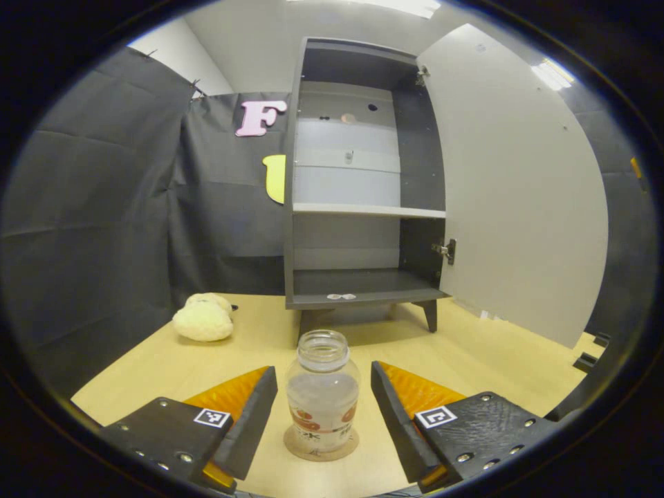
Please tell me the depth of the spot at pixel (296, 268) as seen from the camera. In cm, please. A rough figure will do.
65
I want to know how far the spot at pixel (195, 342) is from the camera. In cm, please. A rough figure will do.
40
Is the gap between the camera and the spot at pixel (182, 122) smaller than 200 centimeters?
Yep.
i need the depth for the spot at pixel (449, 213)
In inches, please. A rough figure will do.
17
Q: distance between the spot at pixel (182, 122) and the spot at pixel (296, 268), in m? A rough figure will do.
1.18
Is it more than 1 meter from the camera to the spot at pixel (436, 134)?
Nope.
